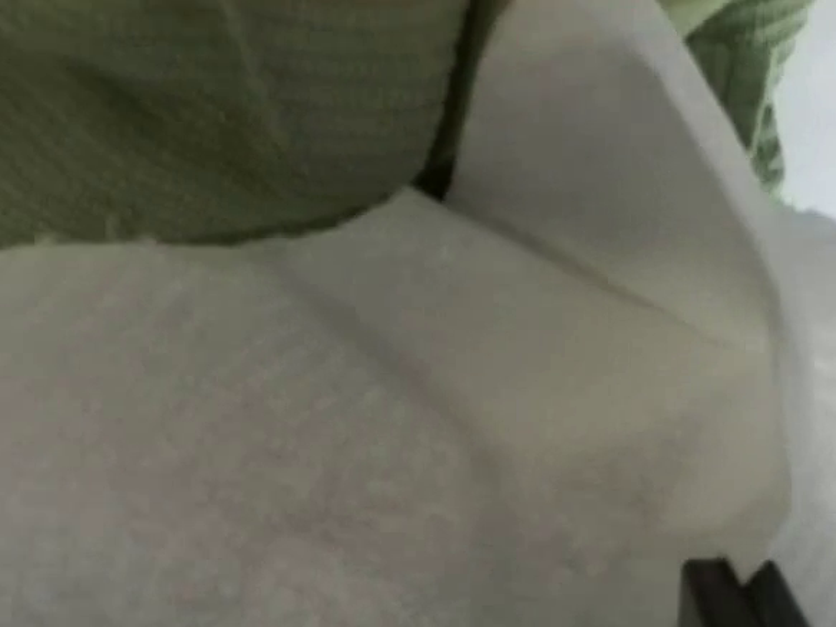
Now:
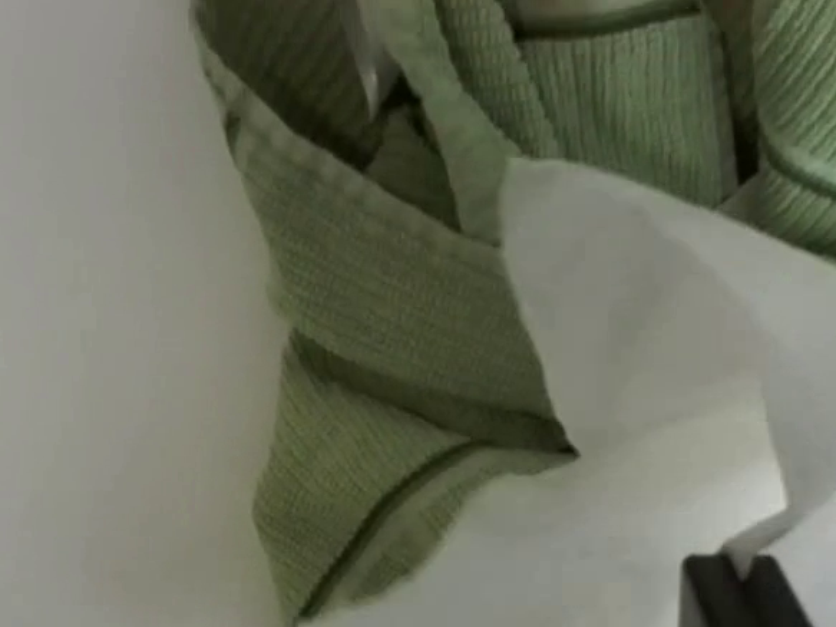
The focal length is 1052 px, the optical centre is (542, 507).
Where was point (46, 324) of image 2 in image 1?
out of view
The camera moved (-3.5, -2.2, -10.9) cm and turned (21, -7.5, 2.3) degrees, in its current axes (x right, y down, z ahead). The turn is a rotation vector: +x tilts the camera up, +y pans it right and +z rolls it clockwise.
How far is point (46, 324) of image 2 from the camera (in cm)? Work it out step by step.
In image 1: out of view, so can't triangulate
Depth ≈ 28.1 cm
